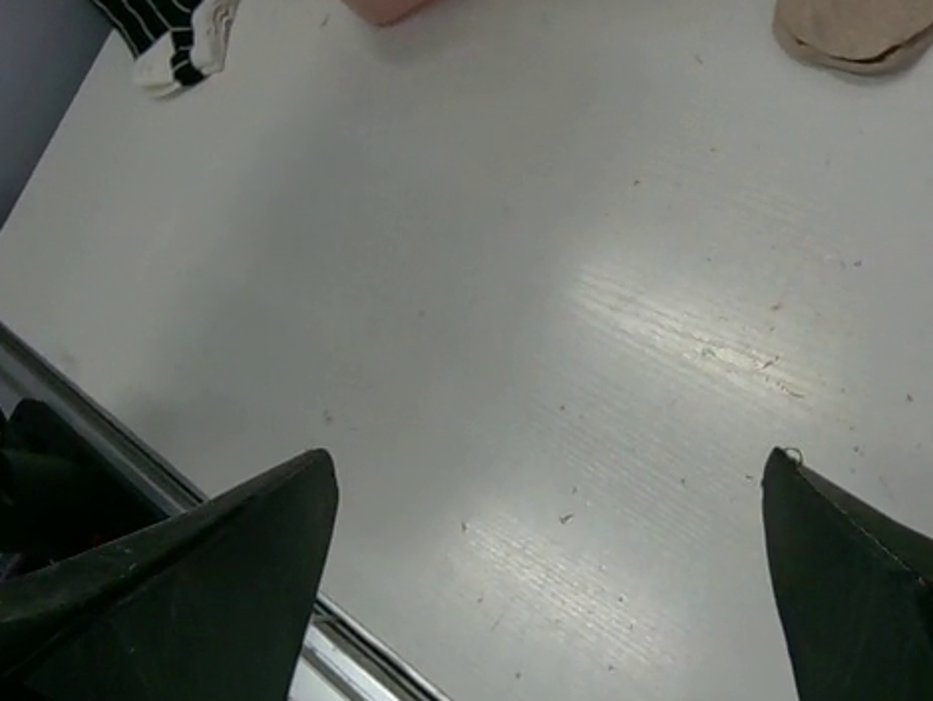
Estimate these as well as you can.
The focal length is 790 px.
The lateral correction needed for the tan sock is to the right.
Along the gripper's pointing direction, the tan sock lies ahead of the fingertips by 30.3 cm.
